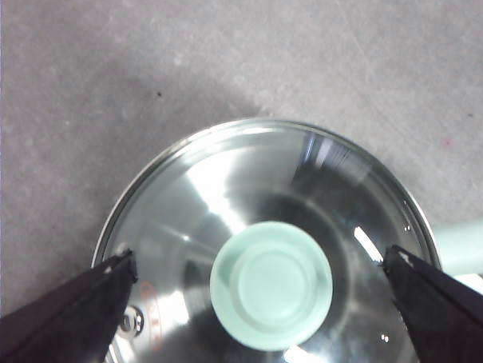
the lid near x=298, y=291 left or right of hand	Right.
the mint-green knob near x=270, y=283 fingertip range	10 mm.
